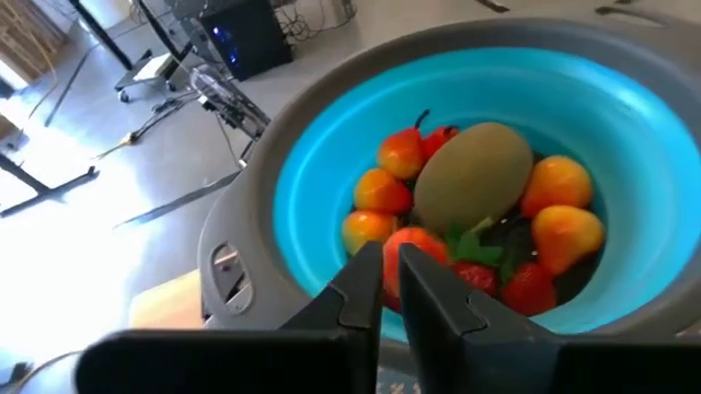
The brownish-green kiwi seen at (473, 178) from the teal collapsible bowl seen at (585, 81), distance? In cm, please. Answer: In the real scene, the brownish-green kiwi seen at (473, 178) and the teal collapsible bowl seen at (585, 81) are separated by 7.5 centimetres, point to point.
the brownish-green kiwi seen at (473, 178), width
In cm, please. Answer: The physical width of the brownish-green kiwi seen at (473, 178) comes out to 4.7 centimetres.
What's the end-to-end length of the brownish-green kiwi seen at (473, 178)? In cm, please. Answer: The span of the brownish-green kiwi seen at (473, 178) along its longest direction is 7.1 centimetres.
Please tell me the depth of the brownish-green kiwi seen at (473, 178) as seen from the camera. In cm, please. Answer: The estimated depth of the brownish-green kiwi seen at (473, 178) from the camera is 18.0 centimetres.
